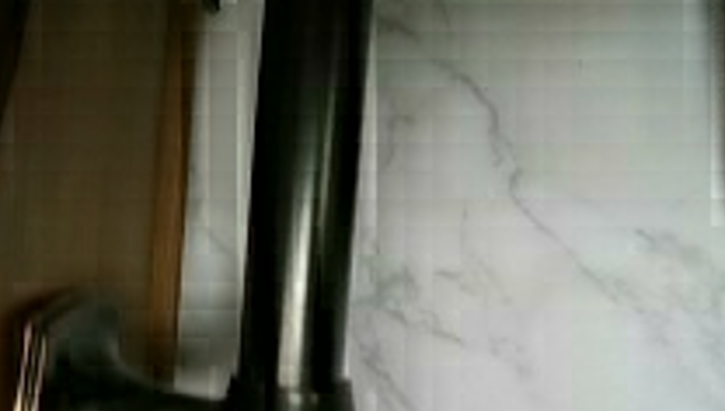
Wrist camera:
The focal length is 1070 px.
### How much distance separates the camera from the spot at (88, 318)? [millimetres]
Maybe 220 millimetres.

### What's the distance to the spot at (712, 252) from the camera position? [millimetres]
Somewhere near 279 millimetres.

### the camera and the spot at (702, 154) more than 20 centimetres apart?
Yes

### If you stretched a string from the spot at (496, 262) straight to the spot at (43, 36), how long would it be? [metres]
They're about 0.138 metres apart.

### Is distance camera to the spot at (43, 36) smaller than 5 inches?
No

